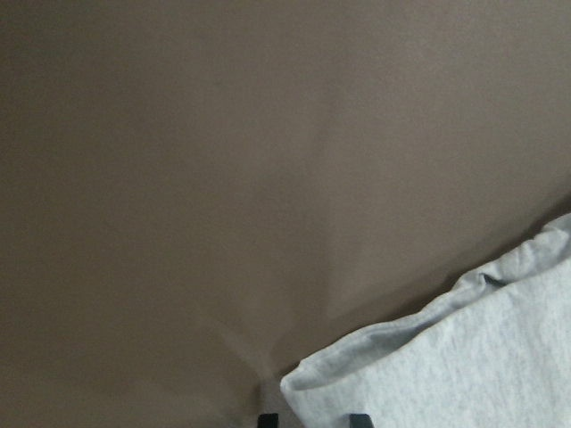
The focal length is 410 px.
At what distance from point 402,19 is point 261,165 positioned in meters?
0.08

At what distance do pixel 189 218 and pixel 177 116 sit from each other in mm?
35

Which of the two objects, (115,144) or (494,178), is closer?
(115,144)

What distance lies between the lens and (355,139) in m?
0.16

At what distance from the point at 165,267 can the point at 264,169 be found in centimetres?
4.9

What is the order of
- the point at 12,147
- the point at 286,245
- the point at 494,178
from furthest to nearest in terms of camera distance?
the point at 494,178 → the point at 286,245 → the point at 12,147

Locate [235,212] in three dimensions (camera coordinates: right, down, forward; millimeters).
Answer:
(-18, -1, 151)

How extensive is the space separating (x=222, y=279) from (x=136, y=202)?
41 mm

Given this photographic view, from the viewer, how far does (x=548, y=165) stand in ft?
0.61

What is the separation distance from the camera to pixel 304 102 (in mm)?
152

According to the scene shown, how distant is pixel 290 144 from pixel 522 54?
0.360 ft

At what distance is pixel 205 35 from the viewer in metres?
0.14

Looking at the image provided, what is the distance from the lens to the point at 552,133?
185 mm

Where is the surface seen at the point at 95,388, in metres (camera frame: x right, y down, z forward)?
(-0.066, 0.060, 0.145)

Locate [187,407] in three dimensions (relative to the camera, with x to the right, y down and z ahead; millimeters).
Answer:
(-37, 71, 155)

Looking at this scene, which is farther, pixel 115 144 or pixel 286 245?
pixel 286 245

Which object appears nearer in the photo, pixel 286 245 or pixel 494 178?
pixel 286 245

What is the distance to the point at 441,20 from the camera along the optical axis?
0.535 ft

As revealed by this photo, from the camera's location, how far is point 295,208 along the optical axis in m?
0.16

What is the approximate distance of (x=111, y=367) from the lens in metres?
0.14

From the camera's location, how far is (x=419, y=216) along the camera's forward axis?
0.563 feet

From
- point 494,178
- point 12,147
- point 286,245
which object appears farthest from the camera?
point 494,178

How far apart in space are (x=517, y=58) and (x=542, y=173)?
5.2cm
